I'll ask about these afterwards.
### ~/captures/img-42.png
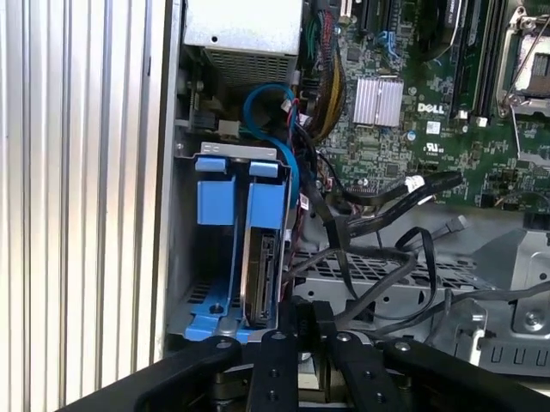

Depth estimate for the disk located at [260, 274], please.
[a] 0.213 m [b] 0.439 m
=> [a] 0.213 m
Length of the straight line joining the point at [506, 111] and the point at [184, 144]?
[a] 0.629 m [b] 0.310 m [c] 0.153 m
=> [b] 0.310 m
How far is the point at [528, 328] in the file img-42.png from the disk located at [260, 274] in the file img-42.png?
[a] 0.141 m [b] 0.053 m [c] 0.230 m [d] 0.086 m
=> [c] 0.230 m
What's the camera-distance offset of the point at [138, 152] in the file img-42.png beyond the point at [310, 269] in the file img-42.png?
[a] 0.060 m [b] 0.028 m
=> [a] 0.060 m
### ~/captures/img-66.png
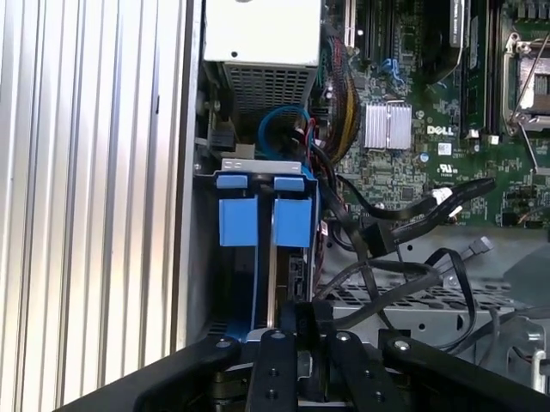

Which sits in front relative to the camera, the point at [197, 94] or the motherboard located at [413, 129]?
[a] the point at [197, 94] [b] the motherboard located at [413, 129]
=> [a] the point at [197, 94]
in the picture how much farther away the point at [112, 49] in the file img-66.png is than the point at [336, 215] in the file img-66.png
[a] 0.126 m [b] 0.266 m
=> [a] 0.126 m
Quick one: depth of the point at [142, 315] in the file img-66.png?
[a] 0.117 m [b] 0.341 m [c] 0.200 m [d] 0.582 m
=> [b] 0.341 m
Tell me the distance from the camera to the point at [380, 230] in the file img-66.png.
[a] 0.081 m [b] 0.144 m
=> [b] 0.144 m
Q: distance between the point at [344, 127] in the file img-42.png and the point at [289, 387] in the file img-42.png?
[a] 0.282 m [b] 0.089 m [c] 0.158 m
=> [a] 0.282 m
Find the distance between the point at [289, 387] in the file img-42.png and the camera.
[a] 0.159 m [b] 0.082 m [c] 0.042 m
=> [b] 0.082 m
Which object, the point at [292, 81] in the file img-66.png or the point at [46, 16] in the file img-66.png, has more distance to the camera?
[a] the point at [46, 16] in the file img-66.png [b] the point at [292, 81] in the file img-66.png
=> [a] the point at [46, 16] in the file img-66.png
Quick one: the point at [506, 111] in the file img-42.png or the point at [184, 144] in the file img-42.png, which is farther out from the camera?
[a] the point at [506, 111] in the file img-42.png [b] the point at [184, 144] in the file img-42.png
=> [a] the point at [506, 111] in the file img-42.png
